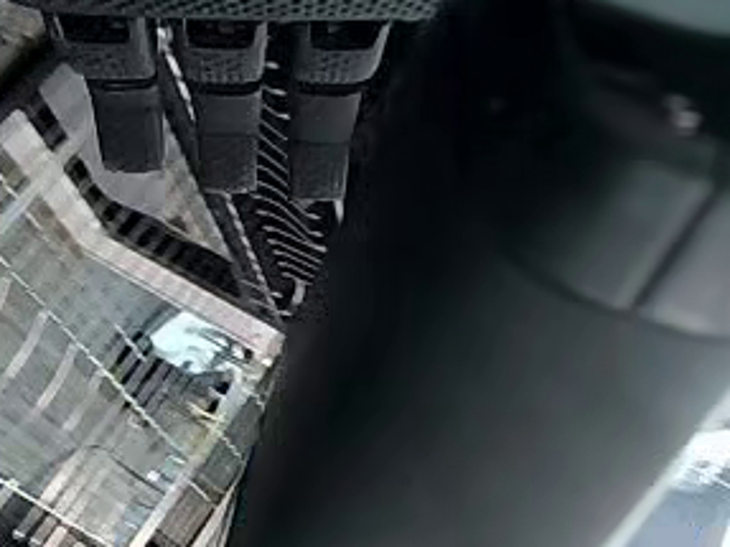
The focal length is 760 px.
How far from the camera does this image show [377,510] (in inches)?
2.08

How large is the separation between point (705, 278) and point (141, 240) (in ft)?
2.620

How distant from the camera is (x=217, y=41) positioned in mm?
129

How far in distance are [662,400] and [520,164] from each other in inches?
0.64

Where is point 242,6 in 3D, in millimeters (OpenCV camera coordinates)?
(-15, -33, 91)

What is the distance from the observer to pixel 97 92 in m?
0.139

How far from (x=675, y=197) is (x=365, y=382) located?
0.021 meters

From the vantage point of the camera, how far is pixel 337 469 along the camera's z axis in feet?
0.175

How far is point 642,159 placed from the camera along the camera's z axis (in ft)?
0.131

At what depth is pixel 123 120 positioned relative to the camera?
14.6cm

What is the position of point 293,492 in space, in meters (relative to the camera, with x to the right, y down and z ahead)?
(-0.005, 0.016, 0.057)

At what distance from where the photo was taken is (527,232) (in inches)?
1.64

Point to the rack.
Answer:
(41, 352)

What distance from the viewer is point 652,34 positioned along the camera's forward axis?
4.3cm
